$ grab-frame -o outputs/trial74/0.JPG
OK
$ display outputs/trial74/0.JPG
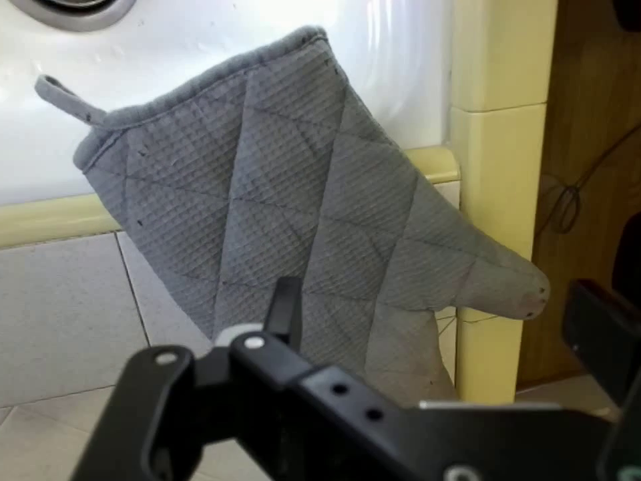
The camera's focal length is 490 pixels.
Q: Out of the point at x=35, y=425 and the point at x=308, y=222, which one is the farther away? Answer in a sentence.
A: That's the point at x=35, y=425.
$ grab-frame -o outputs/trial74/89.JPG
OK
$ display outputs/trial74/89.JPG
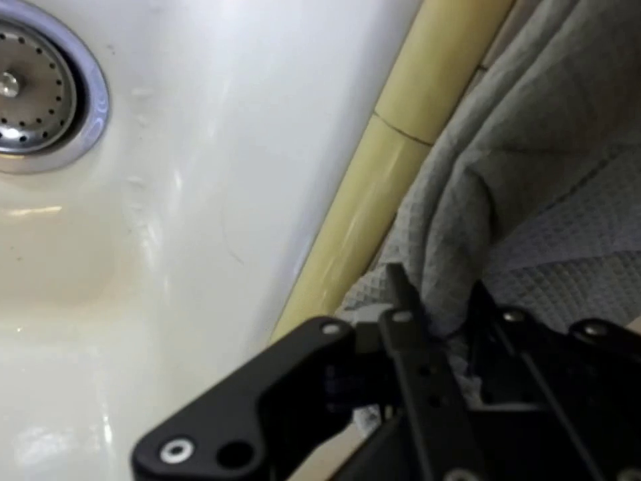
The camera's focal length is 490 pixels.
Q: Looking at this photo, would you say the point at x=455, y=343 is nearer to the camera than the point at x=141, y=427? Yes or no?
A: Yes
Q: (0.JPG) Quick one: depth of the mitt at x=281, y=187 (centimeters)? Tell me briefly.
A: Looks like 25.6 centimetres.
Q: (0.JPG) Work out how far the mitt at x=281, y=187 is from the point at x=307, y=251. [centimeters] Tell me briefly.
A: Around 4.0 centimetres, point to point.
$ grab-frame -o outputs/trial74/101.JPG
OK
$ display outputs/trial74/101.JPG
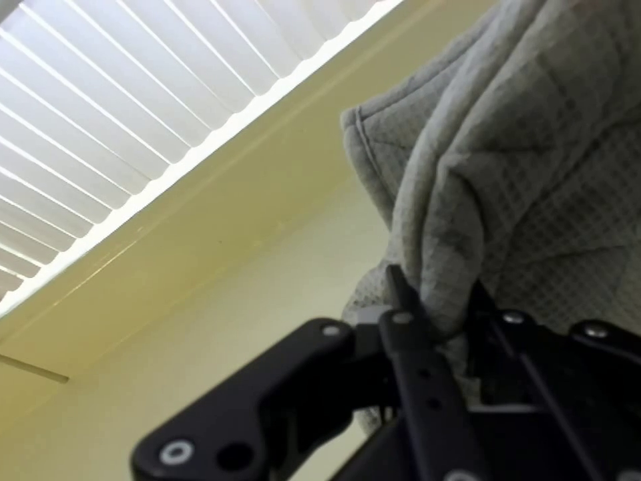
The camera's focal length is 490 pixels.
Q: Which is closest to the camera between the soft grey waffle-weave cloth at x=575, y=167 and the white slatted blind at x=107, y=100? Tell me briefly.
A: Closer: the soft grey waffle-weave cloth
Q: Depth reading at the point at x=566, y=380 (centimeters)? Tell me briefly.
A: 9.3 centimetres, roughly.
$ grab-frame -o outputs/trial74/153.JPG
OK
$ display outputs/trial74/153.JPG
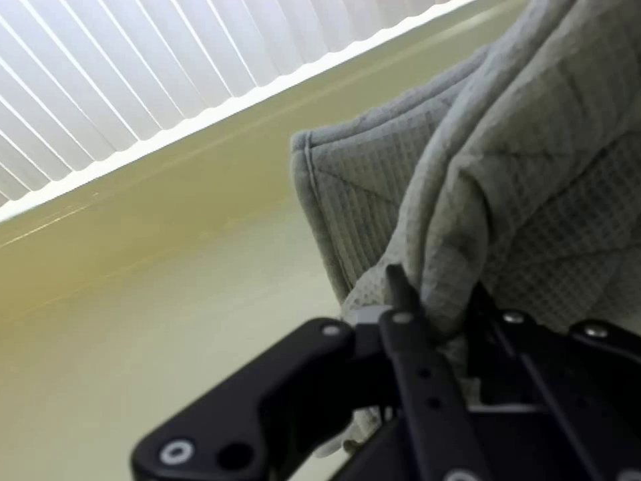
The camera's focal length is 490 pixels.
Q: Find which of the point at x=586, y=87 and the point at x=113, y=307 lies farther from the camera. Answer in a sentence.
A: The point at x=113, y=307 is the farther one.
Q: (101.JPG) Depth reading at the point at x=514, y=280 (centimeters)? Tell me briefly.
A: Close to 17.3 centimetres.
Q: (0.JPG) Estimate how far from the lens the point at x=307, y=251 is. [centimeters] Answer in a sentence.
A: It's 27.4 centimetres away.
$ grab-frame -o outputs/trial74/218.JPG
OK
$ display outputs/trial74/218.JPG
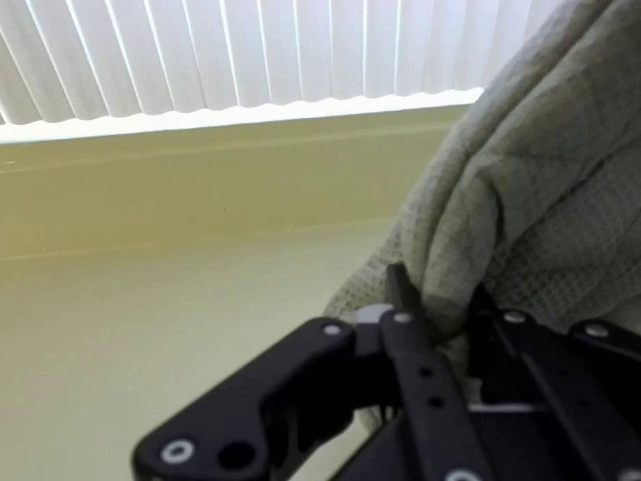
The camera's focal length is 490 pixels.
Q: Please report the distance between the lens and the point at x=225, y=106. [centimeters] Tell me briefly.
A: Roughly 33.0 centimetres from the viewpoint.
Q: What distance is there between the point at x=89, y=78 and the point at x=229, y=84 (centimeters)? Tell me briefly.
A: 8.5 centimetres or so.
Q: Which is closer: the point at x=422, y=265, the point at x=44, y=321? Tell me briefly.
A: The point at x=422, y=265, I think.
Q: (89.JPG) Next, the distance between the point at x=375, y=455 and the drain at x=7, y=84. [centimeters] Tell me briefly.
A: Around 32.9 centimetres, point to point.
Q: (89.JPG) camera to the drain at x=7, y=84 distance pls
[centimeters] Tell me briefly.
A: Somewhere near 30.8 centimetres.
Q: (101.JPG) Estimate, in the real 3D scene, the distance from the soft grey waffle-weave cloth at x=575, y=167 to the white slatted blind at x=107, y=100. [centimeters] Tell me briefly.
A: Close to 29.4 centimetres.
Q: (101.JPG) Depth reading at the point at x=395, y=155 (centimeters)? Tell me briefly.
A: About 20.4 centimetres.
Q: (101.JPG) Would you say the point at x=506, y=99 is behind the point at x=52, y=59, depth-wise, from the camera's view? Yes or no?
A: No
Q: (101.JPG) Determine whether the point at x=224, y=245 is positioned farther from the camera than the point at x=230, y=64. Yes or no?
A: Yes
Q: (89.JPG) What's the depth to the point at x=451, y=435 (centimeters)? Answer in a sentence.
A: The depth is 7.7 centimetres.
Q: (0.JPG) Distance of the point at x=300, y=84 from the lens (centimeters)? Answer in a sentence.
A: The point at x=300, y=84 sits about 24.4 centimetres away.
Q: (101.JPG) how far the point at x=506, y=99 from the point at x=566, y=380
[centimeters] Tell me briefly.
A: Somewhere around 7.9 centimetres.
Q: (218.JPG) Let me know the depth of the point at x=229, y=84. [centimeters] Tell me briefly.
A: Somewhere near 32.1 centimetres.
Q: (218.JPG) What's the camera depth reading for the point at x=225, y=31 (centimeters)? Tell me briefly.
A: 29.9 centimetres from the camera.
